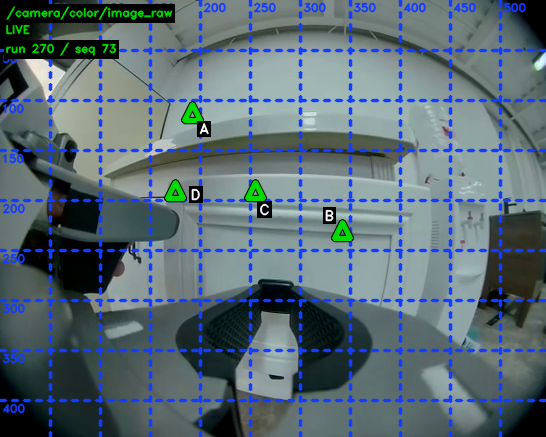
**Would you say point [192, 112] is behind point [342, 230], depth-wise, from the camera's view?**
Yes.

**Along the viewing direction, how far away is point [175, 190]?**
About 14.7 centimeters.

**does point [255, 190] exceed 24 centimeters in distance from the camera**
No.

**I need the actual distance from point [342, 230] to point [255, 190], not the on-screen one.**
About 8.9 centimeters.

